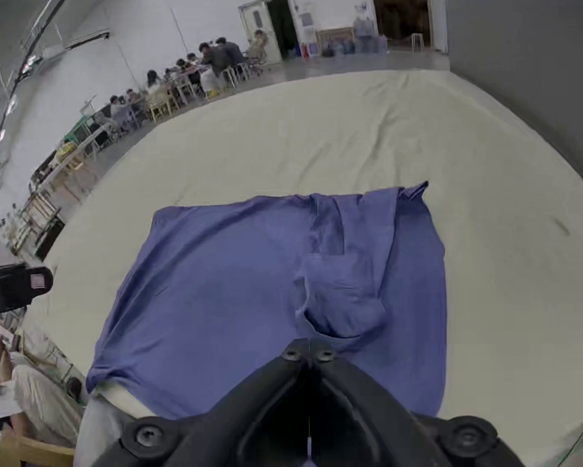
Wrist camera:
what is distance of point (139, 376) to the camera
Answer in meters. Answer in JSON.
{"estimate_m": 0.254}
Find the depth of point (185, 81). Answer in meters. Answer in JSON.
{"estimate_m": 4.206}
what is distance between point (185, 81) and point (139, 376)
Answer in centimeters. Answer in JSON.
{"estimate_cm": 582.3}
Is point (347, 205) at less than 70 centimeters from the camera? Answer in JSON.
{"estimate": true}
